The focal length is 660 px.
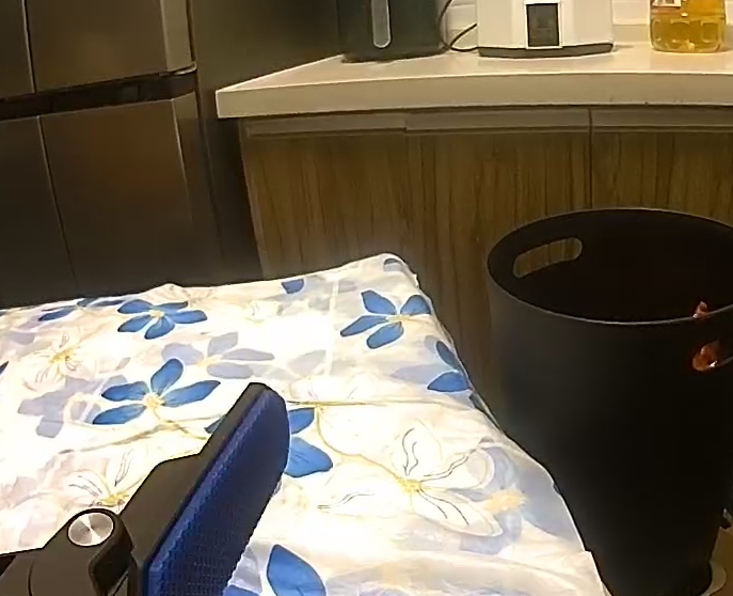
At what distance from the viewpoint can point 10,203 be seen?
4.215 ft

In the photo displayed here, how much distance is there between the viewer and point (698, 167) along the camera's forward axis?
87.9 centimetres

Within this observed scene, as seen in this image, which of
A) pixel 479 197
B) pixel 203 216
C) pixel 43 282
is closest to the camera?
pixel 479 197

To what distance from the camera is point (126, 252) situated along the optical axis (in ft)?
3.917

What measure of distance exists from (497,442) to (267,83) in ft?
2.819

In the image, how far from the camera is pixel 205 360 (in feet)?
1.826

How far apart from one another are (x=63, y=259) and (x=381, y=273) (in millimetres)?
868

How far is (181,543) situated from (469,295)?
41.25 inches

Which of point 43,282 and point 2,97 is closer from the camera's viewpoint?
point 2,97

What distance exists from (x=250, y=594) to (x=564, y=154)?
812 millimetres

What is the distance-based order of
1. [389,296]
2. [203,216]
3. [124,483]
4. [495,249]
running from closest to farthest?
[124,483]
[495,249]
[389,296]
[203,216]

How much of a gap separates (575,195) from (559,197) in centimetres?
2.5

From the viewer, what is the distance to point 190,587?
0.090 meters

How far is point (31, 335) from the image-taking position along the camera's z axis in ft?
2.050

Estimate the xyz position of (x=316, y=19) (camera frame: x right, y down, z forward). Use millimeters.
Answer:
(-135, -618, 1406)

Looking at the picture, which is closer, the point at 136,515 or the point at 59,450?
the point at 136,515

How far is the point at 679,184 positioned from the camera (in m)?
0.901

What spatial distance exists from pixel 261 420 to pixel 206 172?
1.061 metres

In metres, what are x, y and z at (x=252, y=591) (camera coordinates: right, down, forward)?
(-0.069, 0.158, 0.332)

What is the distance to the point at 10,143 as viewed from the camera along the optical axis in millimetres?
1212

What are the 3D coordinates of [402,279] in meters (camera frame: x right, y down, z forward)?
(0.038, -0.020, 0.692)

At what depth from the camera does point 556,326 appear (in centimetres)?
41.2
